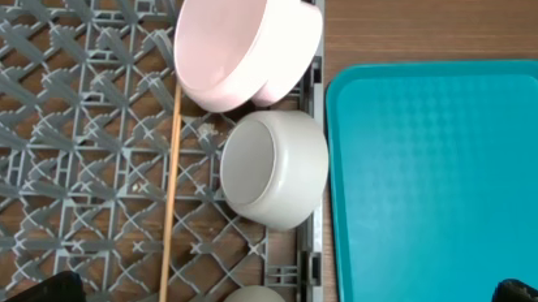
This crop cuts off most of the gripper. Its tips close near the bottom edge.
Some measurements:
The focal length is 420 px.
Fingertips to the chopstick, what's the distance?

15.8 inches.

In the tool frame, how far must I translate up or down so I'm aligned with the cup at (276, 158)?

Down by 3.8 inches.

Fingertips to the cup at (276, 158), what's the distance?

10.6 inches.

